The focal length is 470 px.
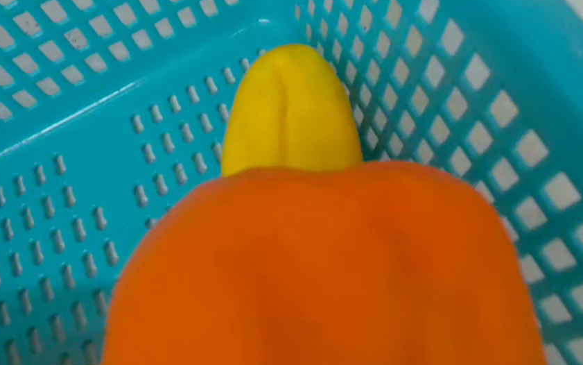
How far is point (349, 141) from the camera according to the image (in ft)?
0.493

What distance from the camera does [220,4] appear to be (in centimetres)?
20.4

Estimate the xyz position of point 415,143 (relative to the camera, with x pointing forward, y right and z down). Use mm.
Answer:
(149, 41, -12)

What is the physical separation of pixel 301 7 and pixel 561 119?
5.01 inches

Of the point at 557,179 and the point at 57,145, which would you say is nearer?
the point at 557,179

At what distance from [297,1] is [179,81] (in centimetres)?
6.4

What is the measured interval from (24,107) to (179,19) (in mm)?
73

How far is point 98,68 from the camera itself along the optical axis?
206 millimetres

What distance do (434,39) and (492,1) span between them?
0.079ft

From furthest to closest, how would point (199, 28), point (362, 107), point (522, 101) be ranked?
point (199, 28), point (362, 107), point (522, 101)

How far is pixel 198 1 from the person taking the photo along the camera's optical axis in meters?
0.199

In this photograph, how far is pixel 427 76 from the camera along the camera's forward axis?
12.8 centimetres

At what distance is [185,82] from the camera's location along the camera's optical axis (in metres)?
0.215

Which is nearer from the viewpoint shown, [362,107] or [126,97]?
[362,107]

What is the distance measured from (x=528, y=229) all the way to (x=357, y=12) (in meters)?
0.083

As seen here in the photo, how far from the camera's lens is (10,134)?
21.2cm

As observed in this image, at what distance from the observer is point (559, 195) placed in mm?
99

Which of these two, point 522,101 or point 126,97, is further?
point 126,97

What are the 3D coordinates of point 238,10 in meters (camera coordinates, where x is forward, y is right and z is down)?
(0.209, -0.023, -0.073)

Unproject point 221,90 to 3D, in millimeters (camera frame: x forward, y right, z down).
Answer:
(211, -31, -39)

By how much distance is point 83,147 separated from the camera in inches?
8.41

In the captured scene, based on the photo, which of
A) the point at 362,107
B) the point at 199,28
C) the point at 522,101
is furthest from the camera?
the point at 199,28

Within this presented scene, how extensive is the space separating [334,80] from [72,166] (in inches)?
4.90
